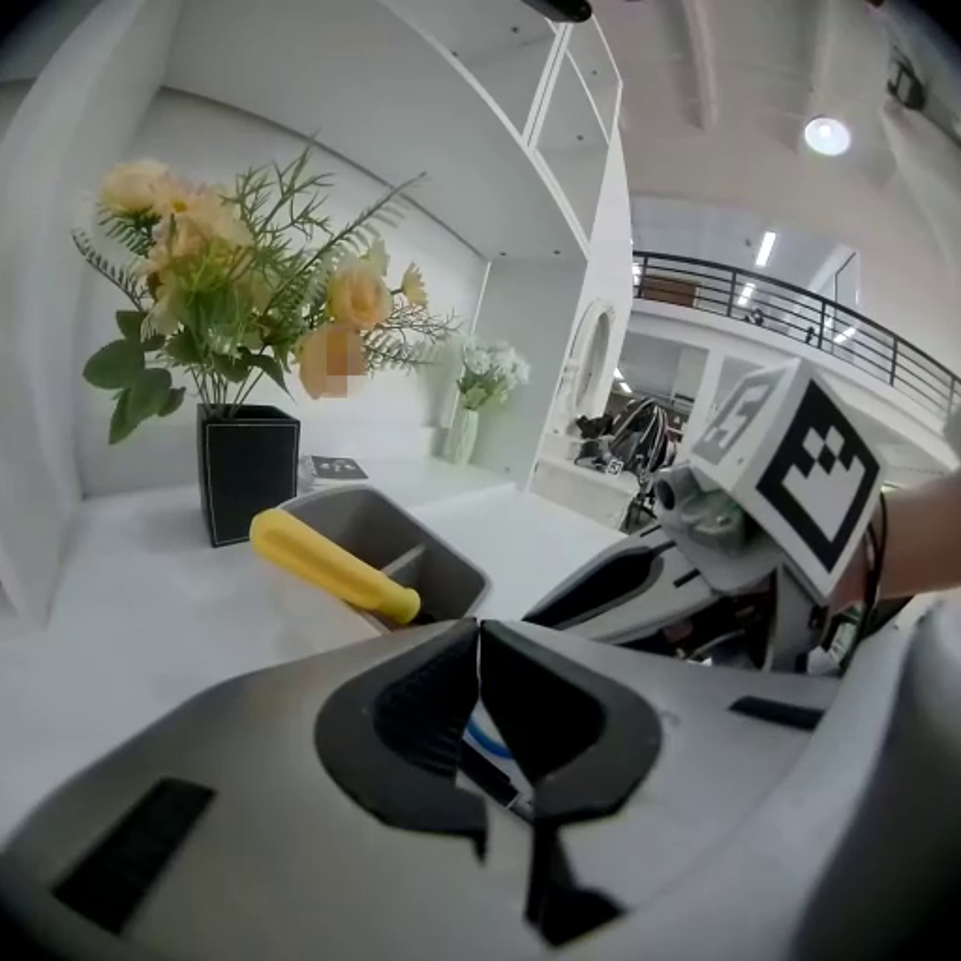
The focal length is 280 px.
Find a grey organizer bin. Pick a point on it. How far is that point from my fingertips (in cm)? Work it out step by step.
Where the fingertips would meet: pixel (497, 611), depth ≈ 11.0 cm
Grey organizer bin: pixel (432, 558), depth ≈ 20.1 cm
Ahead = object depth - fingertip depth = 20.1 - 11.0 = 9.1 cm
Right of the fingertips ≈ -4.1 cm
Down from the fingertips ≈ 0.3 cm
Straight-line distance = sqrt(ahead^2 + right^2 + down^2) = sqrt(9.1^2 + (-4.1)^2 + 0.3^2) = 10.0 cm
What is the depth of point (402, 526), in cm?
20.8
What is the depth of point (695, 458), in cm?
12.4
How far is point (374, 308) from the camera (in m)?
0.13
